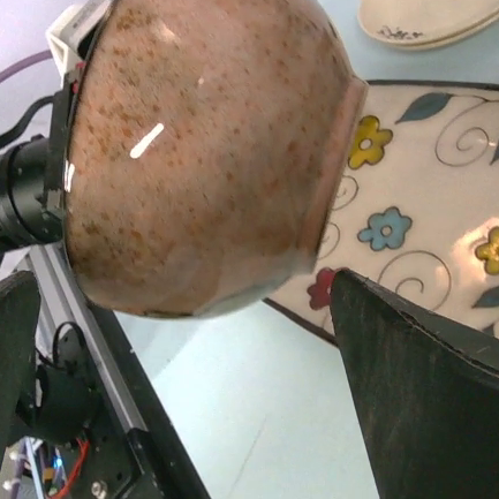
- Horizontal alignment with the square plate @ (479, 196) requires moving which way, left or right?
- Right.
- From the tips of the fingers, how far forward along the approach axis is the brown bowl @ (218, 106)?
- 1.8 cm.
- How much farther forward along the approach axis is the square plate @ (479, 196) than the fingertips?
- 14.1 cm.
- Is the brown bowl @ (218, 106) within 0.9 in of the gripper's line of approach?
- No.
